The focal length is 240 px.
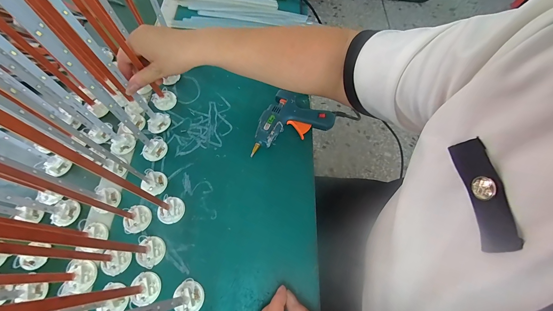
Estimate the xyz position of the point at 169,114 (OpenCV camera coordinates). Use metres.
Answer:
(-0.191, -0.072, 0.432)

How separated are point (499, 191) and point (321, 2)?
72.03 inches

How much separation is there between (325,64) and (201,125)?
23.1 centimetres

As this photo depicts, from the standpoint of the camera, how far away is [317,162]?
118.1cm

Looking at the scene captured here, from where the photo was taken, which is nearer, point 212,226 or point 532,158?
point 532,158

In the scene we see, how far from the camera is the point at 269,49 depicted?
31.1cm

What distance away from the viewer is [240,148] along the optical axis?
407 mm

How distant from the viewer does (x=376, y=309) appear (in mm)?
229

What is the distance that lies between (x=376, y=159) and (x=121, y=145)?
109.9 cm

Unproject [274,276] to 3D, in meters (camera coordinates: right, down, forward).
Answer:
(-0.002, 0.165, 0.330)

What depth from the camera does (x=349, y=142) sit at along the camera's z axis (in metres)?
1.225

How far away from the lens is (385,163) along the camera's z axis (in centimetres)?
118.5

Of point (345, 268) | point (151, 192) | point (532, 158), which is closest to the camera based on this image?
point (532, 158)

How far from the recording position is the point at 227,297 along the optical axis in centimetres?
31.8

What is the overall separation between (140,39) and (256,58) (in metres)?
0.156

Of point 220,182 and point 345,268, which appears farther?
point 345,268

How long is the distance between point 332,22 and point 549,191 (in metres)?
1.698

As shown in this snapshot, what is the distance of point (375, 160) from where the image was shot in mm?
1197

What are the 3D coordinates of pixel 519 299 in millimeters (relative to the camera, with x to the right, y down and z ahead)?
(150, 89, 149)

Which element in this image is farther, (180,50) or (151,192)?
(151,192)

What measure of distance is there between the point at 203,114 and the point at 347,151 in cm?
92.6

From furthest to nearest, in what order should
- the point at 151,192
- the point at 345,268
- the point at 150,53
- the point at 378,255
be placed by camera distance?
1. the point at 345,268
2. the point at 151,192
3. the point at 150,53
4. the point at 378,255

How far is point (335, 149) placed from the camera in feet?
4.012
